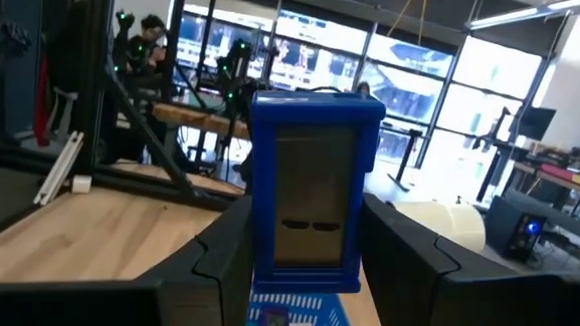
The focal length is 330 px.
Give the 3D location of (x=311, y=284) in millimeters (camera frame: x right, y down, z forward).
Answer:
(7, 41, 110)

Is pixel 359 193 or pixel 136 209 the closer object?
pixel 359 193

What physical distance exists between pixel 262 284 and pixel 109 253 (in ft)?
1.514

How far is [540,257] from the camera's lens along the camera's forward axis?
2978 millimetres

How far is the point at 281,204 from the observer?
10.4 centimetres

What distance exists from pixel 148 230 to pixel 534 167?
3.681 metres

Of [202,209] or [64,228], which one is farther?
[202,209]

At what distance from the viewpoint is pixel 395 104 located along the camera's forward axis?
438.9 cm

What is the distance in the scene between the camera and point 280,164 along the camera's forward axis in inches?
3.89

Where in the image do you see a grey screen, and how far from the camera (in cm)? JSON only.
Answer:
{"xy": [309, 193], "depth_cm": 10.3}

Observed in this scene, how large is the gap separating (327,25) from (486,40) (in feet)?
6.707

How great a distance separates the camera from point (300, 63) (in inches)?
164.50

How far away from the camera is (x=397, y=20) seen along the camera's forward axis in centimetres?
406.8

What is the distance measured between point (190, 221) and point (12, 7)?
303.8 centimetres

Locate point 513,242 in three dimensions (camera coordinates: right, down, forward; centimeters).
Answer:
(193.7, 69.0, 289.6)

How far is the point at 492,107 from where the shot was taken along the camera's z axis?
4.398m

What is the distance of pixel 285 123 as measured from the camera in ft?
0.310

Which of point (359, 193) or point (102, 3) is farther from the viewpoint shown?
point (102, 3)
